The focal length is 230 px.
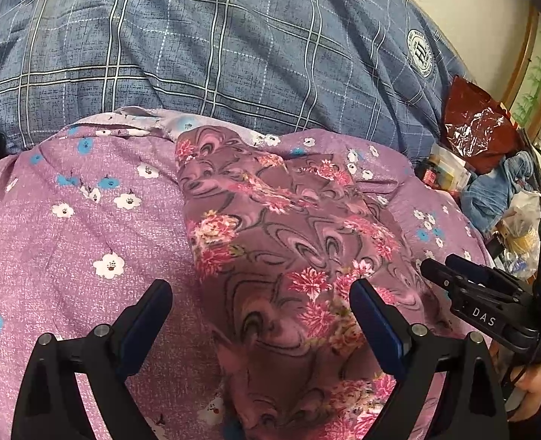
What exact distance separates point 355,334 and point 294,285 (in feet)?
0.17

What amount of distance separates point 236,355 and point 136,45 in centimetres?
32.4

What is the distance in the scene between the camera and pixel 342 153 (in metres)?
0.31

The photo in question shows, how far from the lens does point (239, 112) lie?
294mm

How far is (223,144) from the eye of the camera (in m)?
0.19

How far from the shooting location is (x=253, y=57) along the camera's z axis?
259 mm

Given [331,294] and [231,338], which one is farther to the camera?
[331,294]

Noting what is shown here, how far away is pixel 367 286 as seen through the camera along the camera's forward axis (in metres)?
0.10

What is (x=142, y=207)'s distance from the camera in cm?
17.8

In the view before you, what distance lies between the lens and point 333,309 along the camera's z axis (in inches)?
4.89

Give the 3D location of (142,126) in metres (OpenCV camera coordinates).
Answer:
(-0.143, -0.105, 0.217)

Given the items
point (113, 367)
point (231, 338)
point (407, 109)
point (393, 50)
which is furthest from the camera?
point (407, 109)

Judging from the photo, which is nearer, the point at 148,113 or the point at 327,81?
the point at 148,113

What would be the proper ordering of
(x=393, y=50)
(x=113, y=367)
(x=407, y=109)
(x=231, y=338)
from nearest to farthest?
1. (x=113, y=367)
2. (x=231, y=338)
3. (x=393, y=50)
4. (x=407, y=109)

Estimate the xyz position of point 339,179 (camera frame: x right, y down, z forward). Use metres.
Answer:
(0.084, -0.049, 0.271)

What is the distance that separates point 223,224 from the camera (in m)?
0.14

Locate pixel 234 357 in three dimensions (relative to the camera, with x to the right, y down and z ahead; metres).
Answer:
(-0.017, 0.067, 0.099)

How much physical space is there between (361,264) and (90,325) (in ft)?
0.59

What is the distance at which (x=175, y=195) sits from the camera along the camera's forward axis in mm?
203

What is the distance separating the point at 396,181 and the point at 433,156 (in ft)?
0.98

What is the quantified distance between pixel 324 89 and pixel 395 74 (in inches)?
7.02

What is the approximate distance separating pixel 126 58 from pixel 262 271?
0.29m

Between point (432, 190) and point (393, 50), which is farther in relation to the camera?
point (432, 190)
